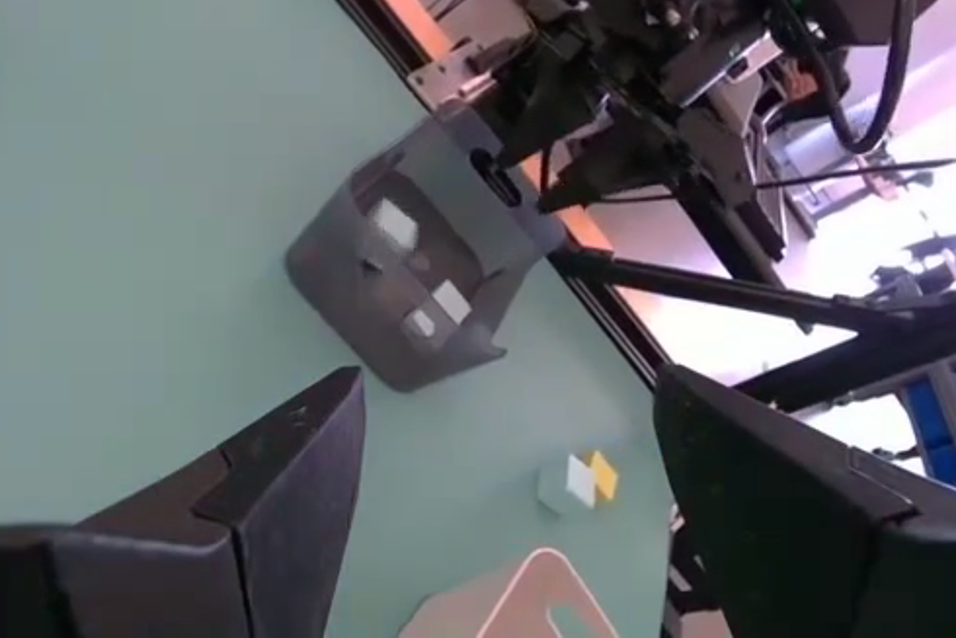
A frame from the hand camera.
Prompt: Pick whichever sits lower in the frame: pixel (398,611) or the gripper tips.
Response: pixel (398,611)

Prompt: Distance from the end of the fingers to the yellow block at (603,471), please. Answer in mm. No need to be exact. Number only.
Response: 427

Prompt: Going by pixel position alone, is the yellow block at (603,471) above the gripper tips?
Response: no

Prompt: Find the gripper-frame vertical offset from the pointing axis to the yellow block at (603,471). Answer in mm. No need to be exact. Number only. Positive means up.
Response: -249

